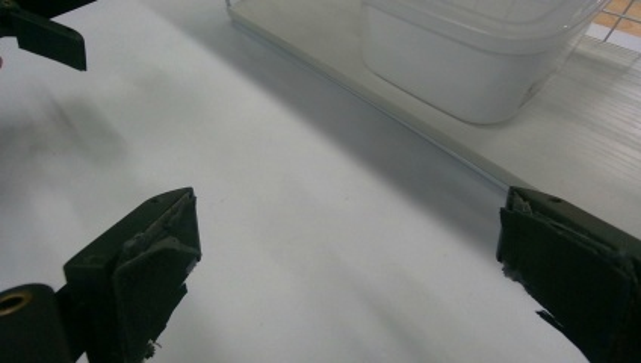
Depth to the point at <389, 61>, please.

Roughly 0.218 metres

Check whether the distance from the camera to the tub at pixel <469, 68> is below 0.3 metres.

Yes

